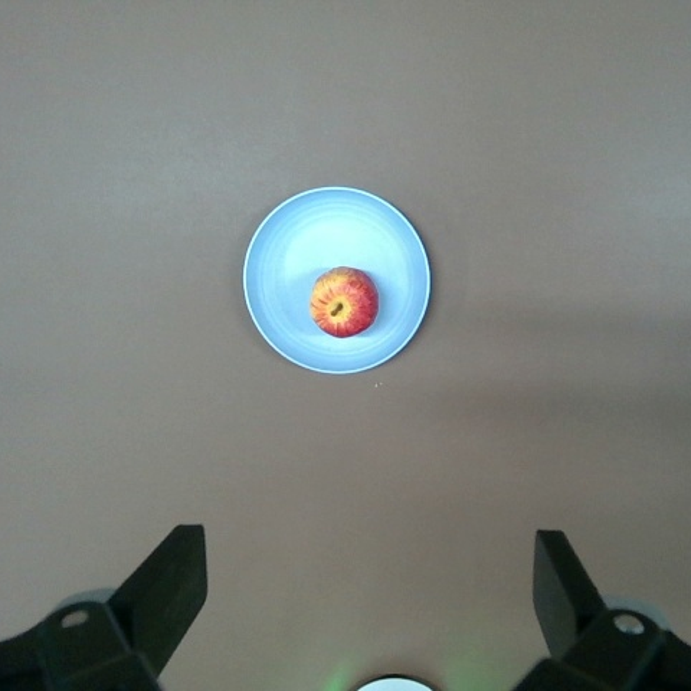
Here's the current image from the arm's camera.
The physical width of the blue plate at <326, 229> comes out to 8 inches.
The width across the apple at <346, 298> works out to 3 inches.
